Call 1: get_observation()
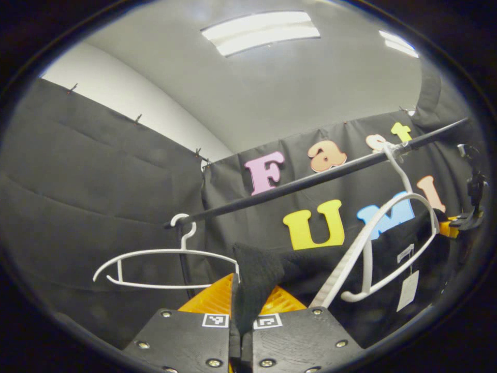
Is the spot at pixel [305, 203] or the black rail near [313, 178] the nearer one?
the black rail near [313, 178]
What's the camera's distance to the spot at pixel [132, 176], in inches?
around 29.1 inches
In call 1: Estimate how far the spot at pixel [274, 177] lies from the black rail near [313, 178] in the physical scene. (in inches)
around 34.2 inches
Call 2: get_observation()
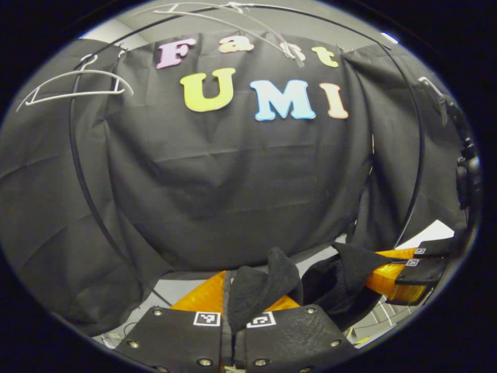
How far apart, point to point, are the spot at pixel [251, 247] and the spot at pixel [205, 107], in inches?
around 36.5 inches
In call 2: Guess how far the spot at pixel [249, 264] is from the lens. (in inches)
around 39.3 inches
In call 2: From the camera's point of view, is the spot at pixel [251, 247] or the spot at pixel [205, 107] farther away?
the spot at pixel [251, 247]
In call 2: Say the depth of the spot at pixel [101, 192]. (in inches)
around 25.4 inches
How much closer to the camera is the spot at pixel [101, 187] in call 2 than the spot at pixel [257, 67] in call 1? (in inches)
36.4 inches
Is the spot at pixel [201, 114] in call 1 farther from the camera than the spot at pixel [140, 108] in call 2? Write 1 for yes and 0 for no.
1
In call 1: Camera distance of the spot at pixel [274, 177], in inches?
around 43.5 inches
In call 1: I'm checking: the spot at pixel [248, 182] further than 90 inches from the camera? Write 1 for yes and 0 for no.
0
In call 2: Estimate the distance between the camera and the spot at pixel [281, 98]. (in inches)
around 29.0 inches
